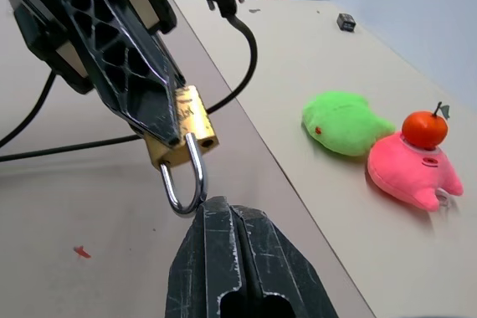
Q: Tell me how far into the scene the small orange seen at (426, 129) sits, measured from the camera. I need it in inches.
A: Around 13.3 in.
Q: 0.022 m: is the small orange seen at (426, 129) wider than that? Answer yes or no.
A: Yes.
